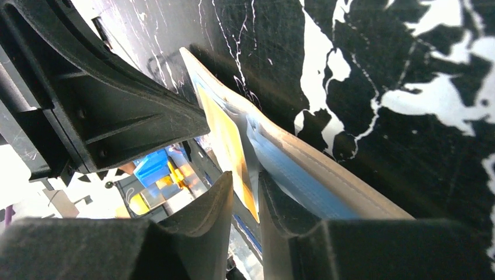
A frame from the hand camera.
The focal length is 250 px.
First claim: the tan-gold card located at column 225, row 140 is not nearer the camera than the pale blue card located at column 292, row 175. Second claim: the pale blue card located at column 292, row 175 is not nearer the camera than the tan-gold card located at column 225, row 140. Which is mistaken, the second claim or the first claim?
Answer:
The second claim
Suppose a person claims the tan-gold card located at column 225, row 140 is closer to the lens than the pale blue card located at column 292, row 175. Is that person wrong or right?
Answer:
Wrong
